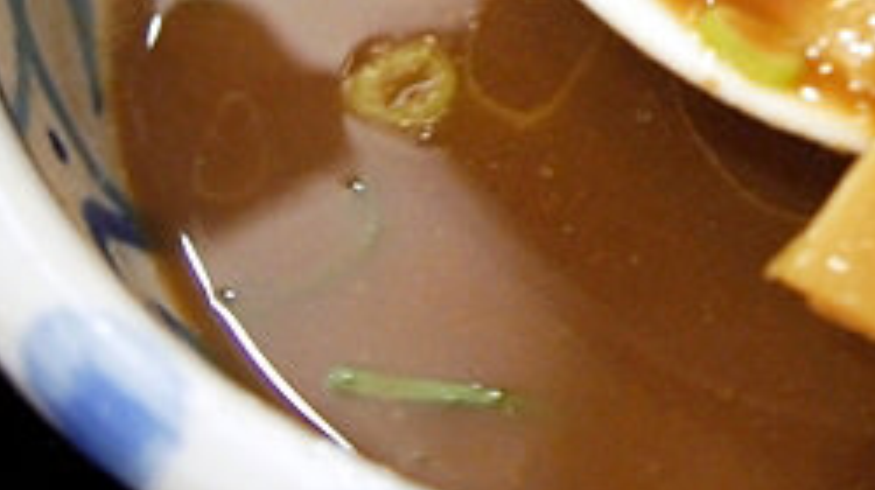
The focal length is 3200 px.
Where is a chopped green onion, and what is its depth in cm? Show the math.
Pixel: (418, 390)
Edges: (323, 379), (519, 400)
Span in pixels = √((519 − 323)² + (400 − 379)²) = 197 px
True span ≈ 1.3 cm
Depth = focal length × true span / span in pixels = 3200 × 1.3 / 197 = 21.1 cm
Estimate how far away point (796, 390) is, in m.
0.208
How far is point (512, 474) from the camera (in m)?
0.204
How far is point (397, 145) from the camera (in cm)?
22.2
